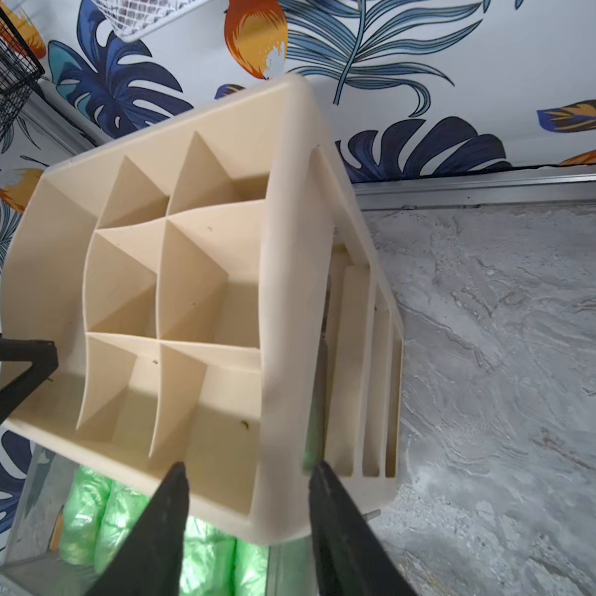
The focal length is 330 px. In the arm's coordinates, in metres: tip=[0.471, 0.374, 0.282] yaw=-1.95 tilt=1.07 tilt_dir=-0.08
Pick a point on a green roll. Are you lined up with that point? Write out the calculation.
Green roll: pixel (89, 495)
Spot straight below the gripper: (276, 484)
Offset right in the image: about -0.158 m
Offset up in the image: about -0.001 m
Image right, in the arm's axes = (cos(yaw), sin(yaw)) = (cos(-1.95), sin(-1.95)) = (-0.370, -0.929)
Image up, in the arm's axes = (-sin(yaw), cos(yaw)) = (0.929, -0.370)
Move = offset right * image right + offset up * image up = -0.158 * (-0.370, -0.929) + (-0.001) * (0.929, -0.370) = (0.058, 0.147) m
Goal = tip + move = (0.471, 0.374) + (0.058, 0.147) = (0.529, 0.521) m
Distance to move = sqrt(0.058^2 + 0.147^2) = 0.158 m
Lined up (within 0.02 m)? 0.158 >= 0.02, so no
